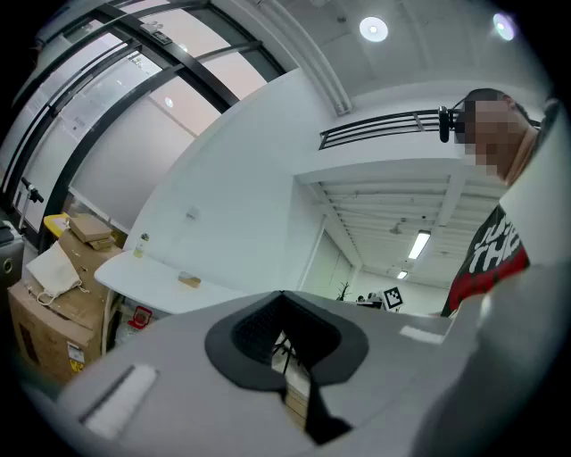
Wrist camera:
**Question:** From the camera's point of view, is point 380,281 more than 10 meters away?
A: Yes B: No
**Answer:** B: No

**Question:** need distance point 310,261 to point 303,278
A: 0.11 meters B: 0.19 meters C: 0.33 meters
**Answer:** C: 0.33 meters

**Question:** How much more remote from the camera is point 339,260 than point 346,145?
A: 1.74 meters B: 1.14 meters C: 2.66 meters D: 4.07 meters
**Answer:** C: 2.66 meters

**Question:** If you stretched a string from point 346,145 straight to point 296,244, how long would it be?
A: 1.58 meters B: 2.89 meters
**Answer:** A: 1.58 meters

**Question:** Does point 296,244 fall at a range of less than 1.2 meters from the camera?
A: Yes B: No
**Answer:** B: No

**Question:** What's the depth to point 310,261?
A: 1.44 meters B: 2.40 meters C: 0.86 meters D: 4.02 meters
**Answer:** B: 2.40 meters

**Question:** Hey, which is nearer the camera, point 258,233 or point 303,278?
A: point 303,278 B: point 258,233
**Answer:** B: point 258,233

